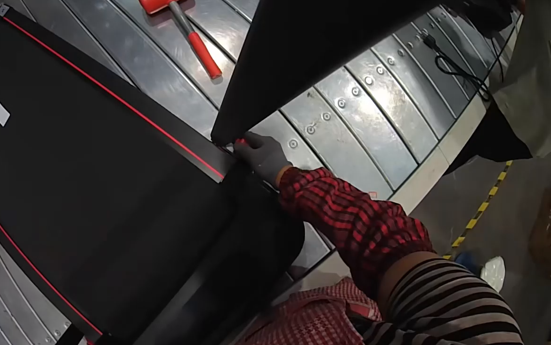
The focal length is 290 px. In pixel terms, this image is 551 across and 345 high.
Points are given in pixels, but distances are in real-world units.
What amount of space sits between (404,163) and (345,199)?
308 mm

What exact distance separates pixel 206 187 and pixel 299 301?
0.261 meters

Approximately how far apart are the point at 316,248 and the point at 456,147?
0.464 metres

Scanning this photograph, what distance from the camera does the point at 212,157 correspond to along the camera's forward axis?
503 millimetres

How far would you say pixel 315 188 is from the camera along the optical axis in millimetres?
440

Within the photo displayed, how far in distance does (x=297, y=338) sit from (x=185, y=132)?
38.8cm

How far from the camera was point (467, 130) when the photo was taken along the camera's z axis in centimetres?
67.0

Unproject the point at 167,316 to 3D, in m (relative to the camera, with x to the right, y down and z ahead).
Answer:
(-0.185, 0.260, 0.448)

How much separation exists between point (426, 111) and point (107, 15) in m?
0.853

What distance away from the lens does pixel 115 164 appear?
0.483 meters

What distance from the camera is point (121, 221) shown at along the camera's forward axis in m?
0.473

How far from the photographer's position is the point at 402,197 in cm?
63.2

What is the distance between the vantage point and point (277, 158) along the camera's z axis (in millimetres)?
507

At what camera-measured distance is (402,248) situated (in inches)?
12.24

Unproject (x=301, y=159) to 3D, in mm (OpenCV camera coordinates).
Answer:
(55, -27, 609)

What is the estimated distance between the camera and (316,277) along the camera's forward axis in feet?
1.936

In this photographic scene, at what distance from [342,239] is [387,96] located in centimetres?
40.3

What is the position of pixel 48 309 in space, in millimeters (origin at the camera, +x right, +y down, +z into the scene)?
(-557, 347, 500)
